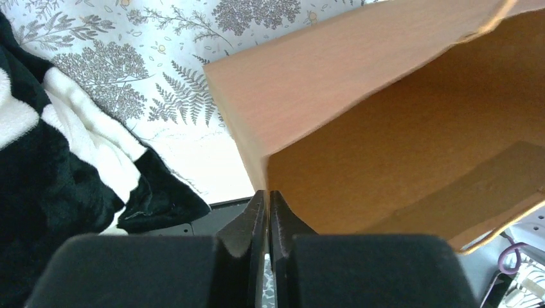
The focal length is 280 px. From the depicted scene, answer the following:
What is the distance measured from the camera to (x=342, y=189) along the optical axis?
245 millimetres

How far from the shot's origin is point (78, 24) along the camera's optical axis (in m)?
0.327

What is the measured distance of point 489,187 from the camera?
0.634 feet

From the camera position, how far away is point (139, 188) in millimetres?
375

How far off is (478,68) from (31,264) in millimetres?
457

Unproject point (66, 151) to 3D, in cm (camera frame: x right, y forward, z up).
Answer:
(-22.0, 28.9, 0.6)

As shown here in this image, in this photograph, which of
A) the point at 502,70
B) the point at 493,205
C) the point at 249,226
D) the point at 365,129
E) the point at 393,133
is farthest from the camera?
the point at 365,129

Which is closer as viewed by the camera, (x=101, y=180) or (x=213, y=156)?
(x=101, y=180)

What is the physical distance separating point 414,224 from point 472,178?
0.061 m

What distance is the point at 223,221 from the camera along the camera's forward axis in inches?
18.45

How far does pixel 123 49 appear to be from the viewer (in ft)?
1.142

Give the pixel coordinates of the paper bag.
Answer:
(335,96)

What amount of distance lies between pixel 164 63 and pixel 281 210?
1.085ft

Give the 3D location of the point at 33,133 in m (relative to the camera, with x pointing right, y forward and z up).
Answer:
(-0.231, 0.263, 0.023)

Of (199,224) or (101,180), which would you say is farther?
(199,224)

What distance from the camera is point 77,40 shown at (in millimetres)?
332

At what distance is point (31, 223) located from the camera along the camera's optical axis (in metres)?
0.256

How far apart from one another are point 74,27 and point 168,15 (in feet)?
0.361
